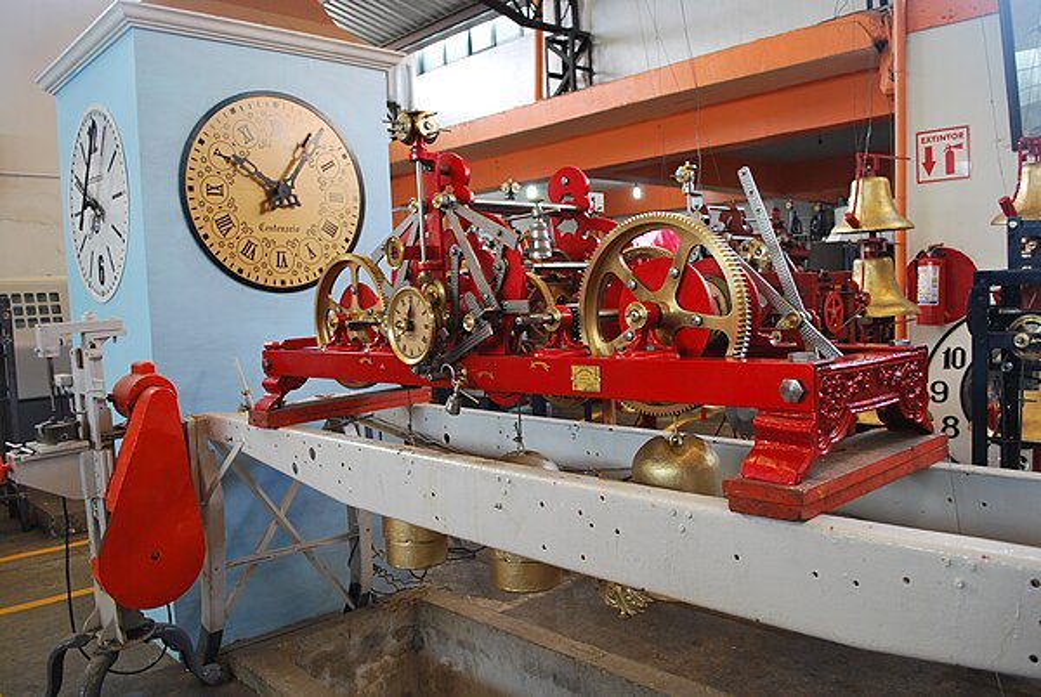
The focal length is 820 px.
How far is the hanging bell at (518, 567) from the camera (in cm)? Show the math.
Edge pixels: (518, 450), (527, 594)
Physical span ≈ 39.8 cm
Apparent span = sqrt((527 - 518)^2 + (594 - 450)^2) = 144 px
Distance = focal length * physical span / apparent span = 820 * 39.8 / 144 = 226.6 cm
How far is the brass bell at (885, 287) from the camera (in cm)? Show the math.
Edge pixels: (855, 260), (915, 314)
Physical span ≈ 39.6 cm
Apparent span = sqrt((915 - 855)^2 + (314 - 260)^2) = 81 px
Distance = focal length * physical span / apparent span = 820 * 39.6 / 81 = 400.9 cm
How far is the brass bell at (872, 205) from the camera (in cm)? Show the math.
Edge pixels: (834, 227), (913, 226)
Physical span ≈ 37.6 cm
Apparent span = sqrt((913 - 834)^2 + (227 - 226)^2) = 79 px
Distance = focal length * physical span / apparent span = 820 * 37.6 / 79 = 390.3 cm
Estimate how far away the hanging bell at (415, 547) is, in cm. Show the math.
Edge pixels: (384, 544), (448, 544)
Physical span ≈ 20.5 cm
Apparent span = 448 - 384 = 64 px
Distance = focal length * physical span / apparent span = 820 * 20.5 / 64 = 262.7 cm
